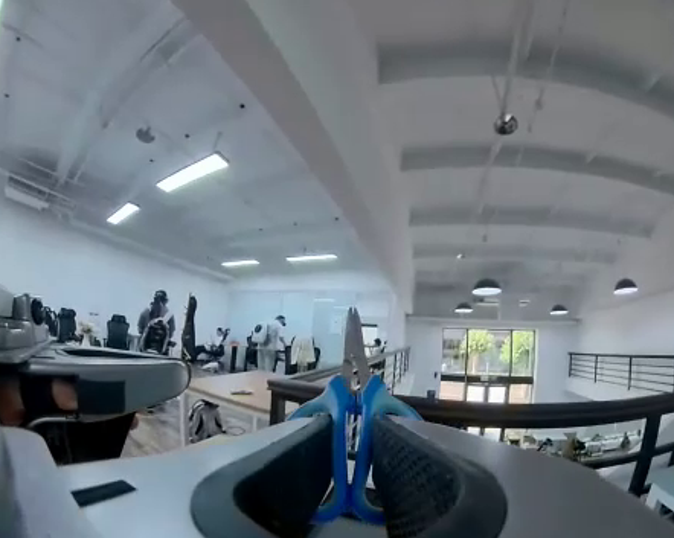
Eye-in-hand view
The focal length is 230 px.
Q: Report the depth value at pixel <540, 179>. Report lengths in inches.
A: 106 in
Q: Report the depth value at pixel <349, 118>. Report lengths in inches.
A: 58 in
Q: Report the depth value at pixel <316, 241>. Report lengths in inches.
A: 227 in
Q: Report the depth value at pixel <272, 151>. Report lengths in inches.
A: 127 in
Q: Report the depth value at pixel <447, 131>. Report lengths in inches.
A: 101 in
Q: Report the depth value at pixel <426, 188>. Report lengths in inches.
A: 142 in
